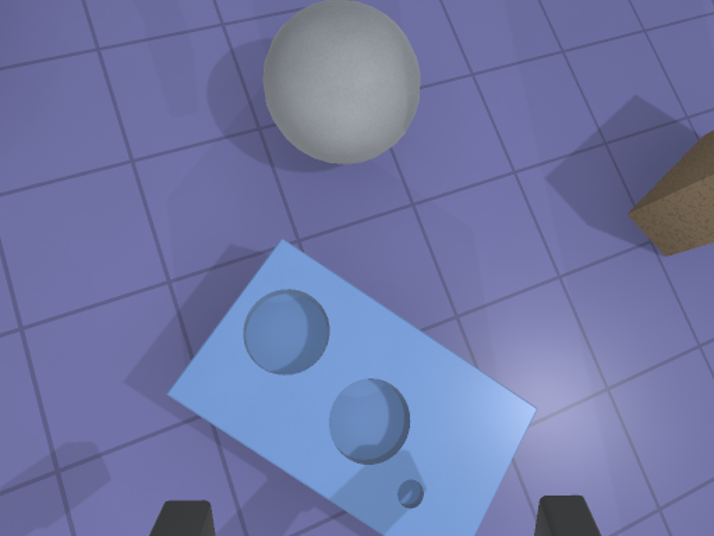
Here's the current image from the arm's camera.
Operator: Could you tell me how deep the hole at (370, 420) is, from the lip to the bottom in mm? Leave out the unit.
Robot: 9
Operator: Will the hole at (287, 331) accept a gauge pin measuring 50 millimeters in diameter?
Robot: No
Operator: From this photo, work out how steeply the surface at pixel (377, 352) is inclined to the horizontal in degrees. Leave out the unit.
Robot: 0
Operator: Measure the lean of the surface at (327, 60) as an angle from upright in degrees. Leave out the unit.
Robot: 67
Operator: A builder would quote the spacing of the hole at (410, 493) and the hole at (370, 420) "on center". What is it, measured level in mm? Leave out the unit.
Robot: 25
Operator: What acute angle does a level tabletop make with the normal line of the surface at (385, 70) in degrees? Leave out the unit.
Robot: 60
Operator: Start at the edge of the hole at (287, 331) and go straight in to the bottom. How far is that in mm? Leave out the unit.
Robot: 11
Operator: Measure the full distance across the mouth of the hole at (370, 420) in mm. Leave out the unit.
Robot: 25
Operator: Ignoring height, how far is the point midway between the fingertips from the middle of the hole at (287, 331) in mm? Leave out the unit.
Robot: 50
